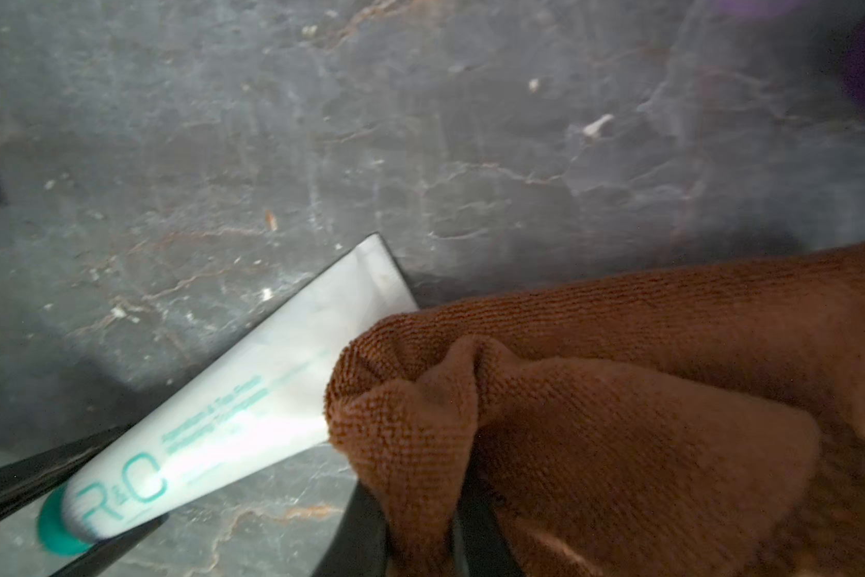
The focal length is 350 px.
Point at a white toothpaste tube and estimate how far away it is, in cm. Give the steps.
Position in the image: (244, 416)
Edges: (83, 551), (407, 288)
Span in pixels = sqrt((407 - 83)**2 + (551 - 288)**2) = 417 px
Actual span ~ 14.3 cm
Depth = focal length * actual span / span in pixels = 350 * 14.3 / 417 = 12.0 cm
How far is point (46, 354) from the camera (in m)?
0.146
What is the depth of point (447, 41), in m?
0.095
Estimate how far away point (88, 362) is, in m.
0.143
